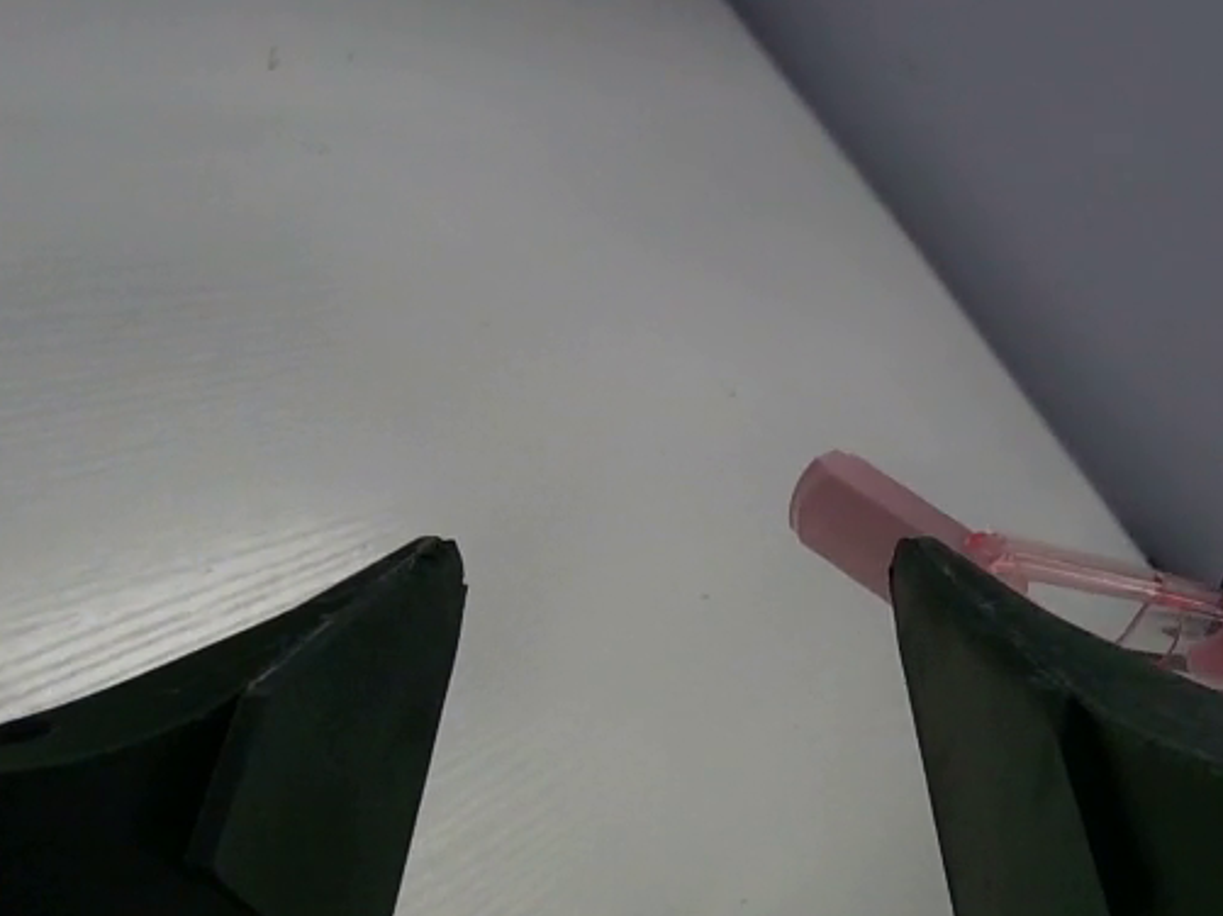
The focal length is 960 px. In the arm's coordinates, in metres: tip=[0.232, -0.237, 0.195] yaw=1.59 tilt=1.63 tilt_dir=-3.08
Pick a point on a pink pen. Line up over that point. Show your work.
Pink pen: pixel (853, 515)
Going straight down, the gripper lands at: (306, 890)
Offset right in the image: about 0.045 m
Offset up in the image: about 0.031 m
Image right, in the arm's axes = (cos(yaw), sin(yaw)) = (cos(1.59), sin(1.59)) = (-0.019, 1.000)
Image up, in the arm's axes = (-sin(yaw), cos(yaw)) = (-1.000, -0.019)
Move = offset right * image right + offset up * image up = 0.045 * (-0.019, 1.000) + 0.031 * (-1.000, -0.019) = (-0.032, 0.044) m
New position = tip + move = (0.232, -0.237) + (-0.032, 0.044) = (0.200, -0.193) m
Distance to move = sqrt((-0.032)^2 + 0.044^2) = 0.054 m
Already lined up (within 0.02 m)? 0.054 >= 0.02, so no
